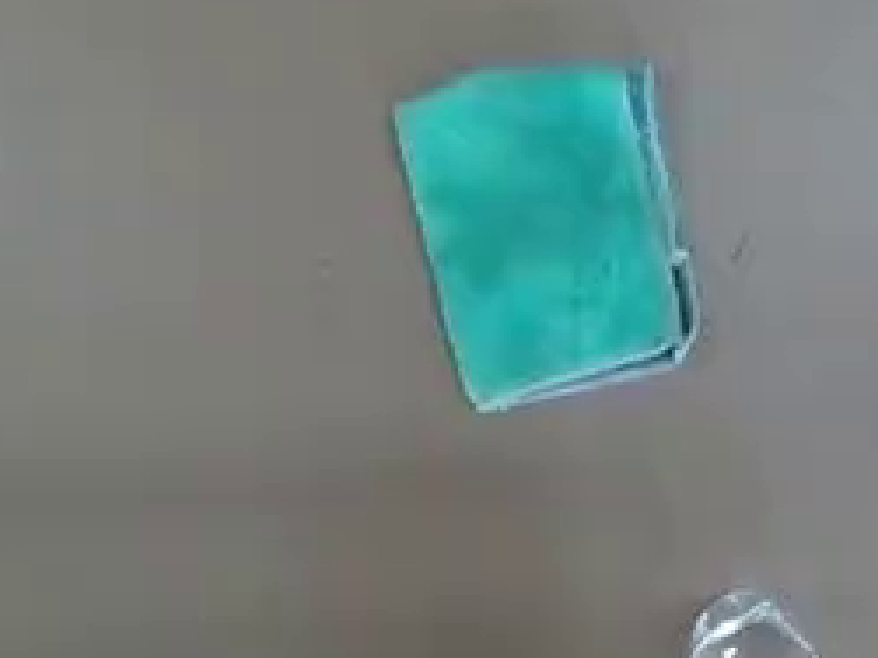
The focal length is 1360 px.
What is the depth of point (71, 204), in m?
0.65
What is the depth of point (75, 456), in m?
0.66
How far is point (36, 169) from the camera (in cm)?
65.0
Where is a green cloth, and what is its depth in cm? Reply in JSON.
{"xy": [547, 239], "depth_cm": 62.3}
